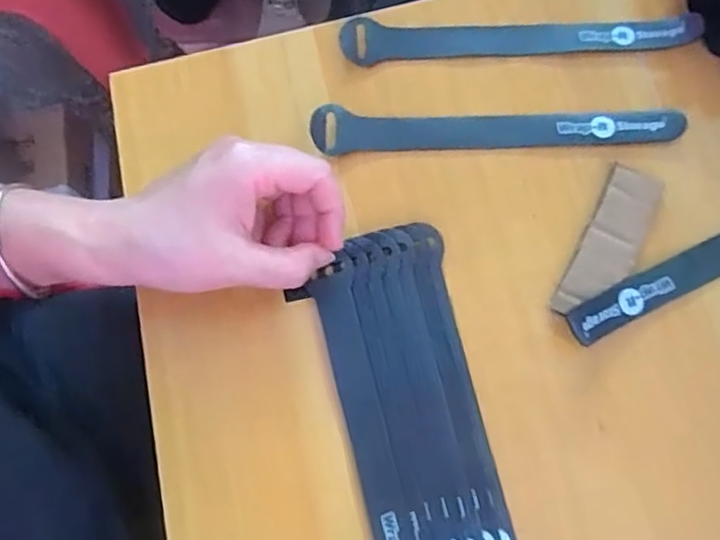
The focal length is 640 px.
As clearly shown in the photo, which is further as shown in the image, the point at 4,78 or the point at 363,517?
the point at 4,78

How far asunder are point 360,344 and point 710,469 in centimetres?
18.0

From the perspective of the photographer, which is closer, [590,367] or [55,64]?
[590,367]

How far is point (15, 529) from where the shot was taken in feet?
0.880

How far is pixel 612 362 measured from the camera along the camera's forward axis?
31.7cm

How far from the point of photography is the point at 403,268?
1.085 feet

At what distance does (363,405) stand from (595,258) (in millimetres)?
139

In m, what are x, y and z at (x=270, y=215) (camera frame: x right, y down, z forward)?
(-0.047, -0.029, 0.340)

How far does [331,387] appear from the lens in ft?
1.096

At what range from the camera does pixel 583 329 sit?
1.005 ft

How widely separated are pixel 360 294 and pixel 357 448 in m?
0.077

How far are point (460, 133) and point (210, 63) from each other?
0.155m

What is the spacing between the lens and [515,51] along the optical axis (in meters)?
0.367

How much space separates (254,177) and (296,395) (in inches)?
4.58

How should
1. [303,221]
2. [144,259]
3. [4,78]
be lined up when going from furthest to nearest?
[4,78], [303,221], [144,259]

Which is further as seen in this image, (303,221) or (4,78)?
(4,78)

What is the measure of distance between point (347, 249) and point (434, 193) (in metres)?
0.057

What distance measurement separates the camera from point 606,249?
32.4 centimetres

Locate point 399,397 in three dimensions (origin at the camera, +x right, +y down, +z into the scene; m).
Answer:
(0.020, 0.064, 0.321)

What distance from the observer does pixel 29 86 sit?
106.8 centimetres

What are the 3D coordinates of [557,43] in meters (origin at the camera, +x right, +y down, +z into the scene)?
(0.113, -0.130, 0.366)

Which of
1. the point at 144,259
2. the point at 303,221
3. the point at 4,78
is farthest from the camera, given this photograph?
the point at 4,78

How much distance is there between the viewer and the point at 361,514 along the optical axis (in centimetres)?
31.6
